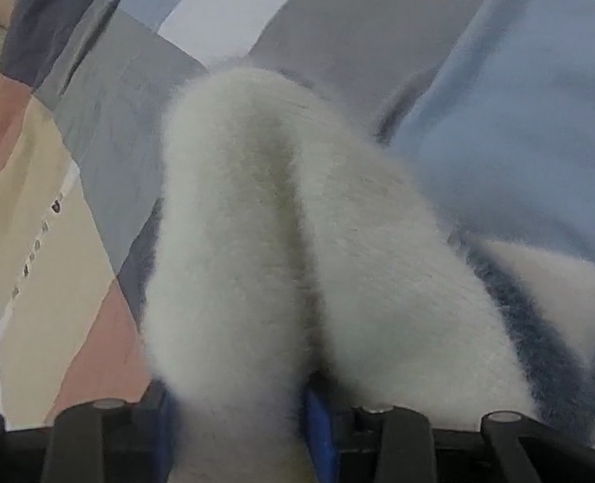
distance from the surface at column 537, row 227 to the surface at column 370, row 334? 102 mm
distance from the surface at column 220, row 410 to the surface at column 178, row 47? 424 mm
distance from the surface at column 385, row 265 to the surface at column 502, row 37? 156 mm
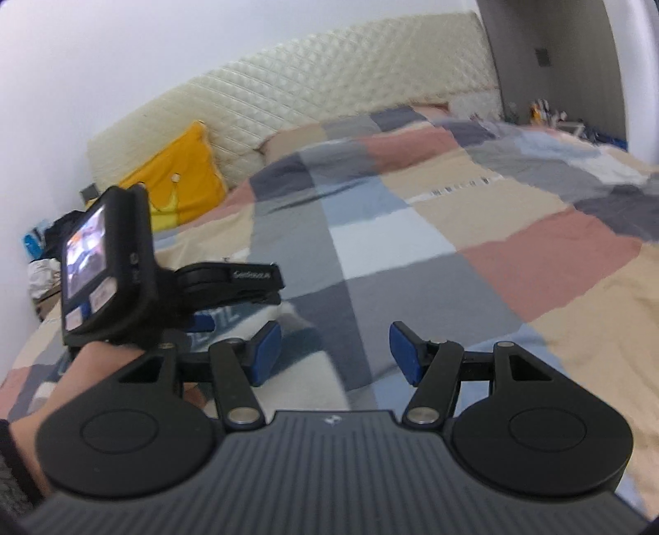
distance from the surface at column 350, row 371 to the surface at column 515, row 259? 251 mm
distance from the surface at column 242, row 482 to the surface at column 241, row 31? 1301 mm
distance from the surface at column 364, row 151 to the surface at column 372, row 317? 538 mm
